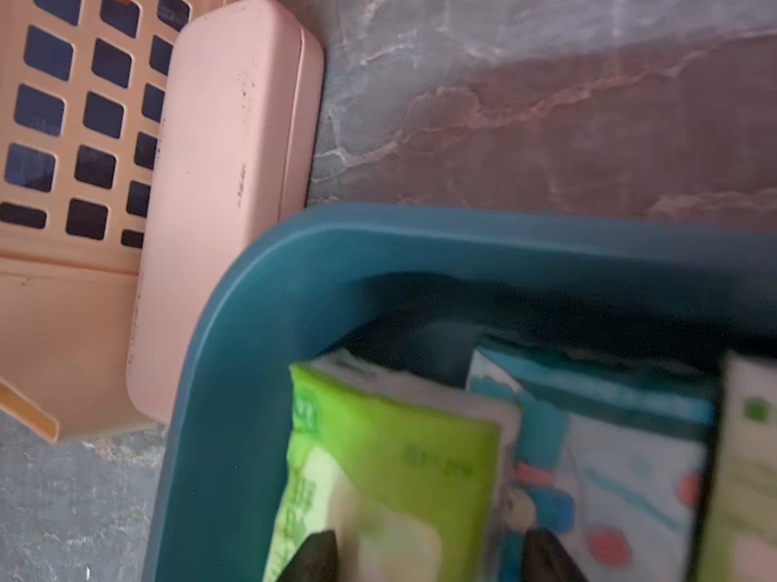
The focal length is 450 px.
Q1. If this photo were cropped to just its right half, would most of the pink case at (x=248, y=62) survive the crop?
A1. no

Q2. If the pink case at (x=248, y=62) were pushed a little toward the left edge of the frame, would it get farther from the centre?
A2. yes

